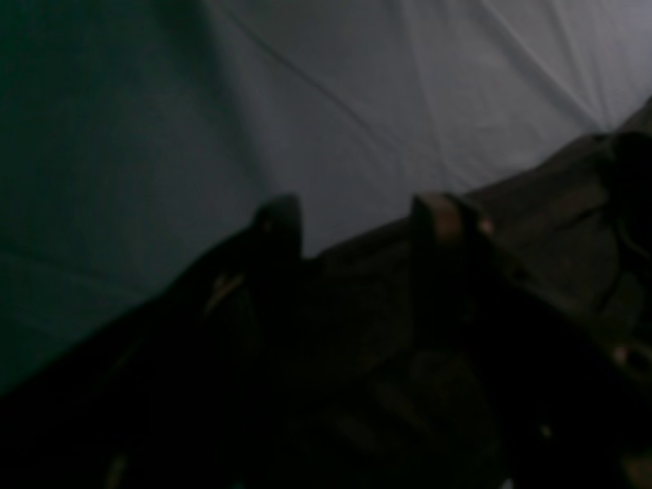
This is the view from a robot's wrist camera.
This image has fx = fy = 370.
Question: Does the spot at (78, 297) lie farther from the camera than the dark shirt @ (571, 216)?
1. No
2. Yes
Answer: 1. No

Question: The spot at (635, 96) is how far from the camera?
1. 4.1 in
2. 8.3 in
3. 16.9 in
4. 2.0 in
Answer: 3. 16.9 in

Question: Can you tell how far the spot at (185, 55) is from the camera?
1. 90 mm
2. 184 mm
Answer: 2. 184 mm

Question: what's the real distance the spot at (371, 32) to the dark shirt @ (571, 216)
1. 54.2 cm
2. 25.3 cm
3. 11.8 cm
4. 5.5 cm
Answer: 2. 25.3 cm

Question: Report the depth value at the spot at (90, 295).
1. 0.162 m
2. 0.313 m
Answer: 1. 0.162 m

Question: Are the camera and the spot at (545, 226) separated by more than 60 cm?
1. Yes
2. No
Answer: 2. No

